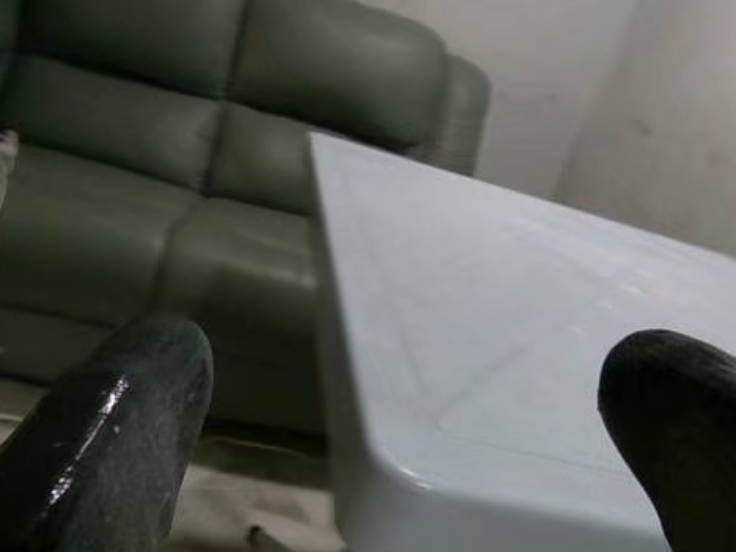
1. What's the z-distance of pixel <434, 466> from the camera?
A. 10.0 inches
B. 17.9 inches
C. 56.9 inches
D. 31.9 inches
A. 10.0 inches
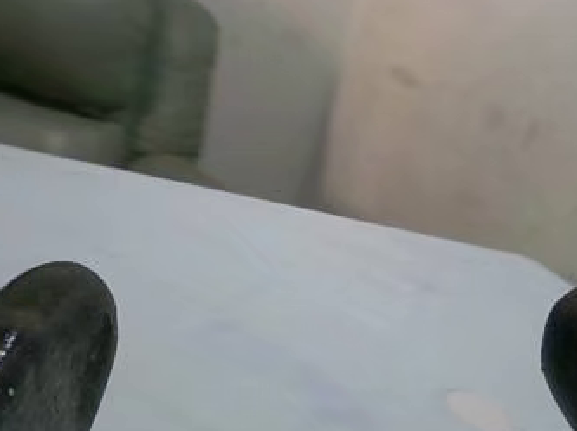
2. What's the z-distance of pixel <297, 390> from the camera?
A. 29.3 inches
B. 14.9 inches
B. 14.9 inches
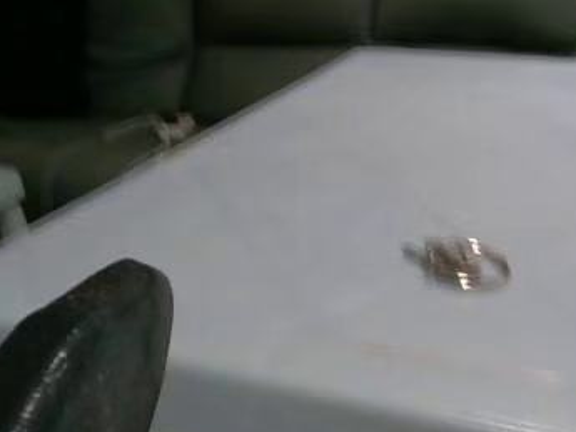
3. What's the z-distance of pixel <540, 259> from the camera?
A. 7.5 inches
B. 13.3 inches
B. 13.3 inches
